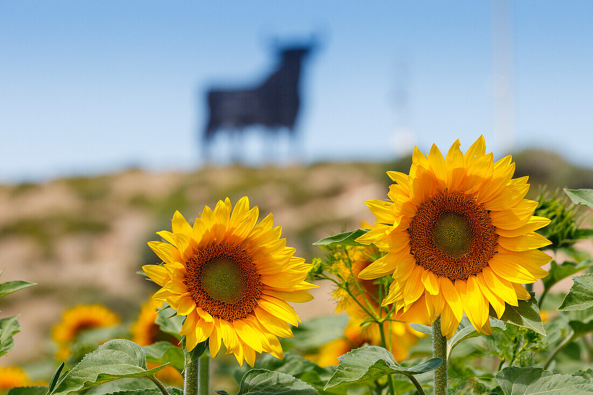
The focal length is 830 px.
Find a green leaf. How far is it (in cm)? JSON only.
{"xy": [372, 366], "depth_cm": 73.2}
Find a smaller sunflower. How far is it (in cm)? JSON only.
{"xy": [231, 280], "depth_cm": 82.6}
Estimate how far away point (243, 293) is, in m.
0.821
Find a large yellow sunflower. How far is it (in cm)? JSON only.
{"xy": [456, 237], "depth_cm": 80.4}
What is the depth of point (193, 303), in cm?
78.5
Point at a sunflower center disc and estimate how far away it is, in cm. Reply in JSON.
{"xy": [452, 236], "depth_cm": 80.3}
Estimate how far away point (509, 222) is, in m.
0.796
